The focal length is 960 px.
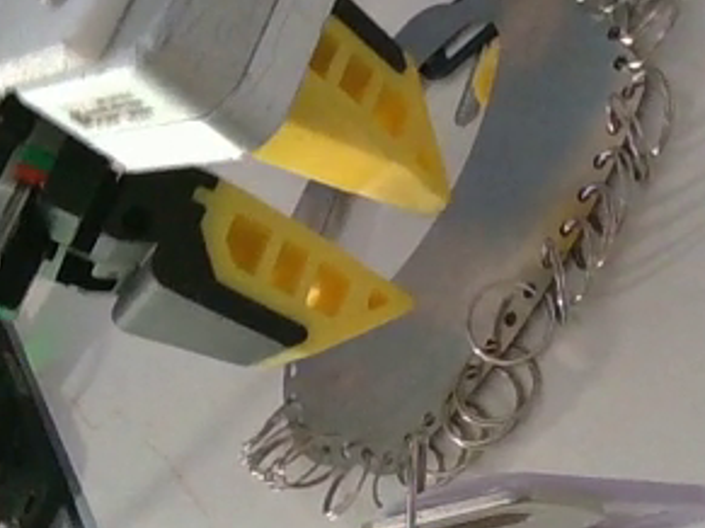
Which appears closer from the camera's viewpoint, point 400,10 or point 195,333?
point 195,333

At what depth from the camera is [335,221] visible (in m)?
0.34

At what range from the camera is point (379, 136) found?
222mm

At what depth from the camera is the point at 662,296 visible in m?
0.23

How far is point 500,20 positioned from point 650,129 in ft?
0.24

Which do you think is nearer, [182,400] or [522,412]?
[522,412]

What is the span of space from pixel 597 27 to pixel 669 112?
0.04 meters

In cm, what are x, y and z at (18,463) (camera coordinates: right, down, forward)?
(-16.5, 9.9, 48.1)

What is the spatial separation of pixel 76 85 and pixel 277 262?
0.07 m

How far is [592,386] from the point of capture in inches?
9.23

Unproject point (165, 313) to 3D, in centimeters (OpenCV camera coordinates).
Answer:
(-3.9, 1.0, 20.3)

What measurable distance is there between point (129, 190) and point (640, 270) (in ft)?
0.41

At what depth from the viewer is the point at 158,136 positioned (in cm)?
14.9

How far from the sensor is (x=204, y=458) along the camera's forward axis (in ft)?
1.19

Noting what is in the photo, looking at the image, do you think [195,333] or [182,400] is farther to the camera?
[182,400]

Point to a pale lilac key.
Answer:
(565, 509)

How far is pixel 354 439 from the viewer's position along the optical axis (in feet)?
0.97

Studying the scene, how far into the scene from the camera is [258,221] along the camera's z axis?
0.664 ft
